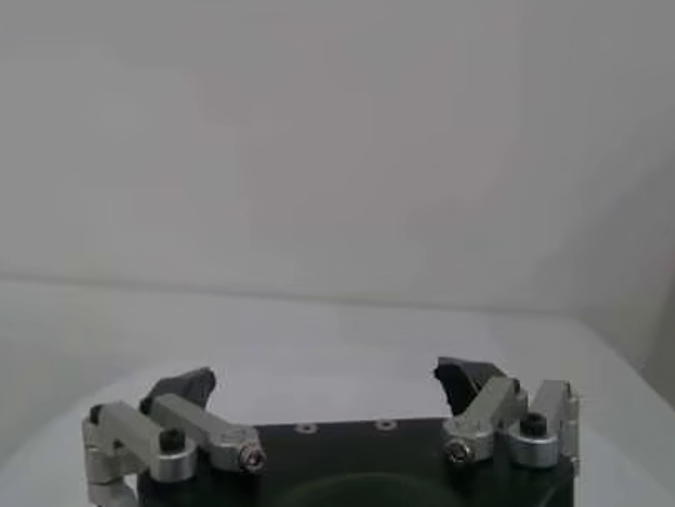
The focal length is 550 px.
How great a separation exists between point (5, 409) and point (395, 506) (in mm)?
328

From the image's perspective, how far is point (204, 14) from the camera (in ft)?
1.574

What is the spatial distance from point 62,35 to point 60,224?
0.604ft

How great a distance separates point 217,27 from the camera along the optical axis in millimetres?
484

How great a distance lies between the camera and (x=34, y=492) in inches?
9.77

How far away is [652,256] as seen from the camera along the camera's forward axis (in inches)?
21.76

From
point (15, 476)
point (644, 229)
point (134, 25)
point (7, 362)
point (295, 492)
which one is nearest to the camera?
point (295, 492)

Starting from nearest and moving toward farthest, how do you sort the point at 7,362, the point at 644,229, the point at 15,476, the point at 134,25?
the point at 15,476, the point at 7,362, the point at 134,25, the point at 644,229

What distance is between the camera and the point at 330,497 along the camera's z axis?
0.125 metres

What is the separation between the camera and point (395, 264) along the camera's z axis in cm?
55.9

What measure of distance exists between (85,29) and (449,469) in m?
0.502

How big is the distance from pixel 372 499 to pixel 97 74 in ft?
1.616

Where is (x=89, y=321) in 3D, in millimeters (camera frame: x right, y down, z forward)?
(-225, 61, 485)

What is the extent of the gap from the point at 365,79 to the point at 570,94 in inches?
7.19

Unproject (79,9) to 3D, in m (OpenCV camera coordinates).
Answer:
(-0.234, -0.221, 0.479)

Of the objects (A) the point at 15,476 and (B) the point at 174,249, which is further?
(B) the point at 174,249

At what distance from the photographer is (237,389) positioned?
1.237ft

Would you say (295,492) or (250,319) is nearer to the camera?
(295,492)

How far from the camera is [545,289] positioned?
566 millimetres

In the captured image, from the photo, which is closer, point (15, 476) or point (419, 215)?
point (15, 476)

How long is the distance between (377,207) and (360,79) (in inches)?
4.76

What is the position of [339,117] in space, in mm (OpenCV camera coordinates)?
(1, -126, 510)

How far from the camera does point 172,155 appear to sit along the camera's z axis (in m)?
0.523
